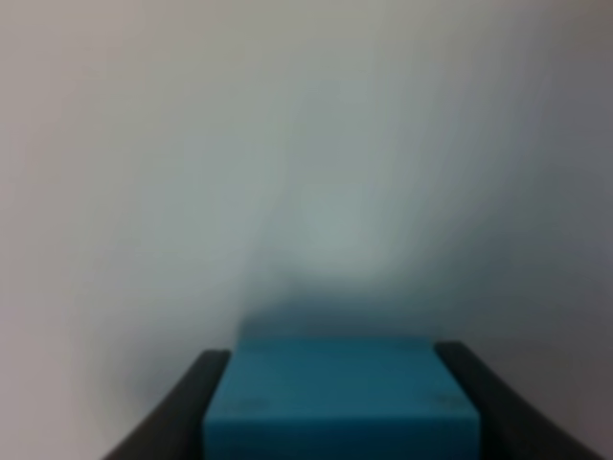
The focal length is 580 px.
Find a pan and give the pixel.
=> I can't tell, because I don't see any pan.
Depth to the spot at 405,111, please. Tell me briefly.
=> Roughly 12.5 centimeters.
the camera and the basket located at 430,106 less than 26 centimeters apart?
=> I don't see the basket anywhere in the frame.
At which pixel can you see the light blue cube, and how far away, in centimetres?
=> 338,398, 10.7 centimeters
